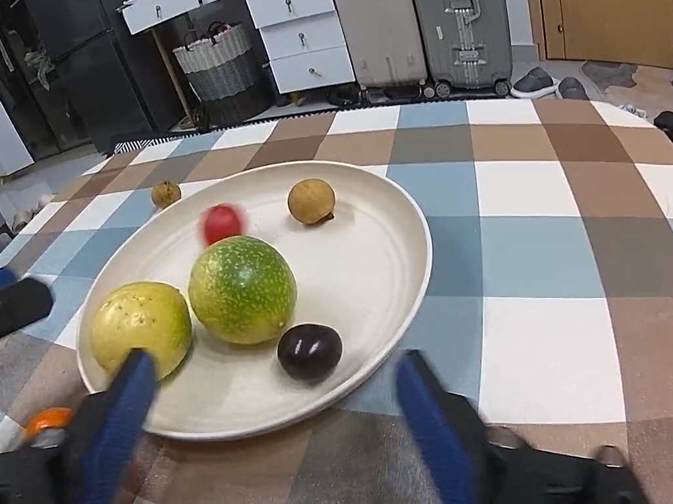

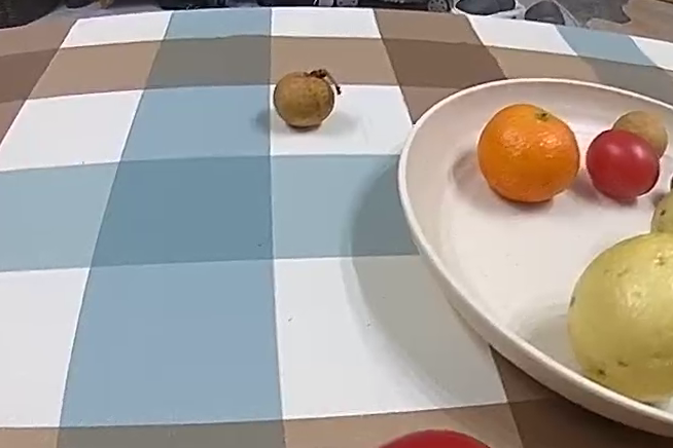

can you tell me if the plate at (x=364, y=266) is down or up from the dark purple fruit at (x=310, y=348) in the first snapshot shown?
Up

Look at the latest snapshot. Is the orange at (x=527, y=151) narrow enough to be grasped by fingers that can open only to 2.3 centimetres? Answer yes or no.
No

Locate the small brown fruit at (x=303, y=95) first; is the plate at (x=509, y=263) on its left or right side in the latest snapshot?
Right

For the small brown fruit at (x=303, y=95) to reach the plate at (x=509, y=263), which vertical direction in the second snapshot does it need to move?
Down

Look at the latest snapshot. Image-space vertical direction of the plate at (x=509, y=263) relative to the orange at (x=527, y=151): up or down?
Down

